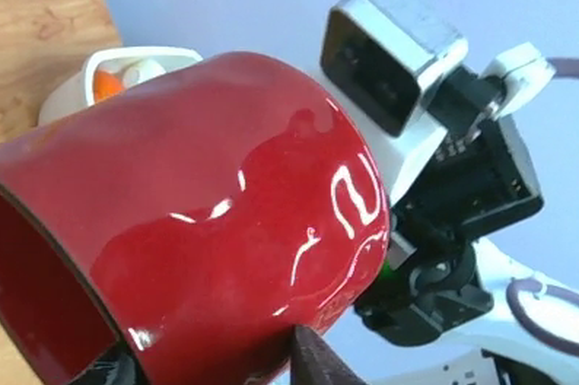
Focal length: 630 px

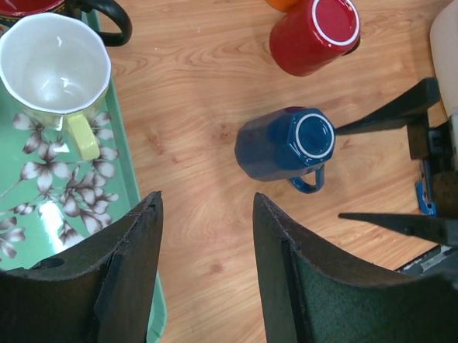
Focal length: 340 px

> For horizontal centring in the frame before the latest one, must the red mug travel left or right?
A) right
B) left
A
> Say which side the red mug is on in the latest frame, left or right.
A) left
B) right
B
